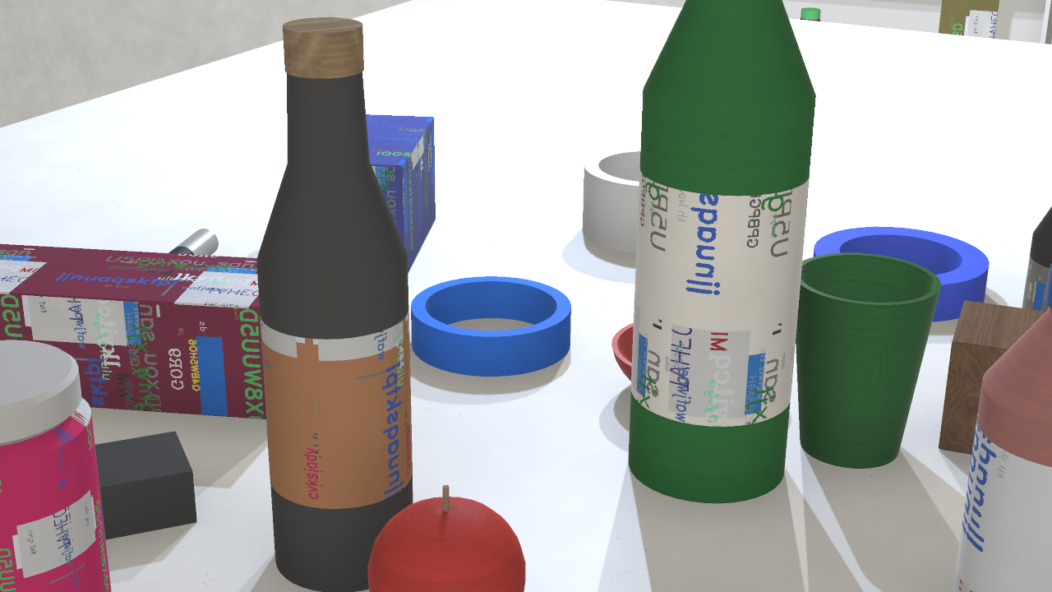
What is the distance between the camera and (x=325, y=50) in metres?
0.541

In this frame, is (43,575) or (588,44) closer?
(43,575)

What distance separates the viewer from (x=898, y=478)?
0.706m

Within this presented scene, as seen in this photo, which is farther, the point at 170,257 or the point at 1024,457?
the point at 170,257

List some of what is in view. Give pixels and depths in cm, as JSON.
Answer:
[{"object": "bottle", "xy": [333, 324], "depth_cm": 56.5}]

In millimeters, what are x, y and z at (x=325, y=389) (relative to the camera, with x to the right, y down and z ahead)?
(-79, 37, 575)

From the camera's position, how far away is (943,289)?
881mm

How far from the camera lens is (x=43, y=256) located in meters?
0.800

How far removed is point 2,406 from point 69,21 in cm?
334.2

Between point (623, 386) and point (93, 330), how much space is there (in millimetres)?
281

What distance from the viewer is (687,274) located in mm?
644

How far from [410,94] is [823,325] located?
0.783 m

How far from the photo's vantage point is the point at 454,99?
1.385m

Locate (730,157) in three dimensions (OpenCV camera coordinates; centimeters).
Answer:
(8.6, -5.9, 62.0)

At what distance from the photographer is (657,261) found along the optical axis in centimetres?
65.4

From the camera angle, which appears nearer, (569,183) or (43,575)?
(43,575)

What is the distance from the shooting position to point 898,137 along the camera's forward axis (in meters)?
1.275

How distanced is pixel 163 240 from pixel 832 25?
990 millimetres
